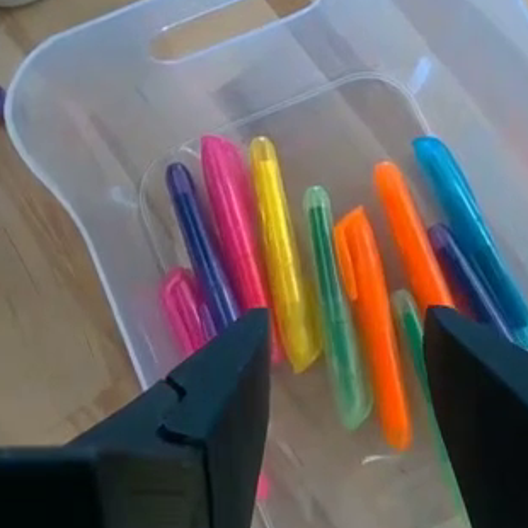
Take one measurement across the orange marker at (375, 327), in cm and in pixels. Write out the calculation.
Physical size: about 8.5 cm
Opposite edges: (348, 215), (406, 448)
Size in pixels = sqrt((406 - 348)^2 + (448 - 215)^2) = 240 px
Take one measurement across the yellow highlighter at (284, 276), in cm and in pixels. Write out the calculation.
Physical size: about 8.9 cm
Opposite edges: (253, 139), (306, 368)
Size in pixels = sqrt((306 - 253)^2 + (368 - 139)^2) = 235 px
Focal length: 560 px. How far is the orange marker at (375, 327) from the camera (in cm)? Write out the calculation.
Distance from the camera = focal length * physical size / size in pixels = 560 * 8.5 / 240 = 19.8 cm
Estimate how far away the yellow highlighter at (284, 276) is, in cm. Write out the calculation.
Distance from the camera = focal length * physical size / size in pixels = 560 * 8.9 / 235 = 21.2 cm
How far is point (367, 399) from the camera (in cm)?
20.5
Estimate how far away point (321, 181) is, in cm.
22.0
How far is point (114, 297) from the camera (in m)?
0.213
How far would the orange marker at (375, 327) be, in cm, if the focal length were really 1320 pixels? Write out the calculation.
Distance from the camera = focal length * physical size / size in pixels = 1320 * 8.5 / 240 = 46.8 cm
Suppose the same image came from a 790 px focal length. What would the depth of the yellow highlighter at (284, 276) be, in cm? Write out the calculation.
Distance from the camera = focal length * physical size / size in pixels = 790 * 8.9 / 235 = 29.9 cm
